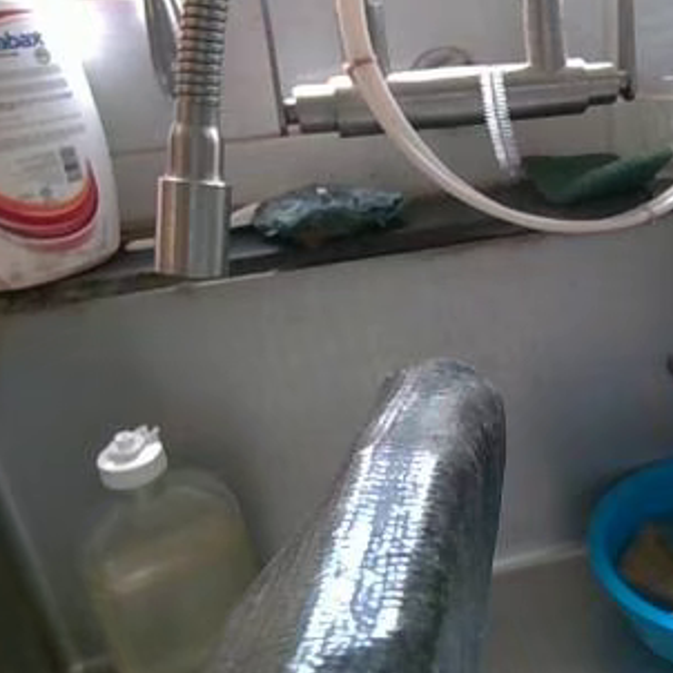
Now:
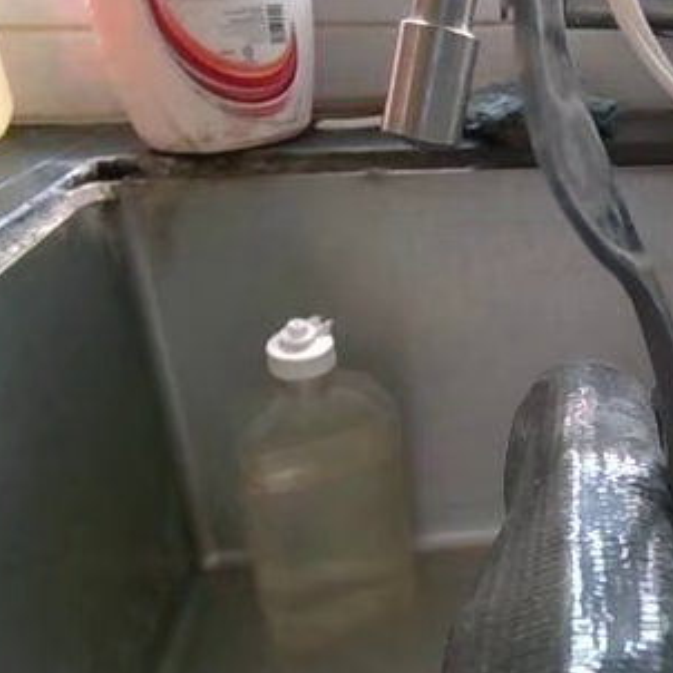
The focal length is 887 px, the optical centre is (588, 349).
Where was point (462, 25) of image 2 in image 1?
[213, 176]
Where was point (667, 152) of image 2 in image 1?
[454, 233]
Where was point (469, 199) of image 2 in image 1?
[276, 299]
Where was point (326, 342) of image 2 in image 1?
[155, 448]
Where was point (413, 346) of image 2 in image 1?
[245, 438]
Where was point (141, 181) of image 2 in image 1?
out of view
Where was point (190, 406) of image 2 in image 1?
[34, 526]
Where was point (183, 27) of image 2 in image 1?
out of view
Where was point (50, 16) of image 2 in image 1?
out of view
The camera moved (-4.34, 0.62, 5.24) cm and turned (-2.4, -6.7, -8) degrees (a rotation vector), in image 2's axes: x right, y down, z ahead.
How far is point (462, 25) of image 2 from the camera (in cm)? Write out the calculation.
In image 1: (213, 176)
Lens distortion: small
Corrected for the turn = (213, 176) rotated by (2.4, 6.7, 8) degrees = (356, 103)
Shift in x = 356 - 462 = -106 px
Pixels from centre = 356 - 588 = -232 px
Depth = (focal length * move right - pixels from centre * move ahead) / shift = (887 * (-4.34) - (-232) * 5.24) / (-106) = (-3849.58 - (-1215.68)) / (-106) = -2633.9 / (-106) = 24.8 cm
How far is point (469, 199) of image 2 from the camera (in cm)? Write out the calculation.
In image 1: (276, 299)
Lens distortion: small
Corrected for the turn = (276, 299) rotated by (2.4, 6.7, 8) degrees = (399, 229)
Shift in x = 399 - 469 = -70 px
Pixels from centre = 399 - 588 = -189 px
Depth = (focal length * move right - pixels from centre * move ahead) / shift = (887 * (-4.34) - (-189) * 5.24) / (-70) = (-3849.58 - (-990.36)) / (-70) = -2859.22 / (-70) = 40.8 cm
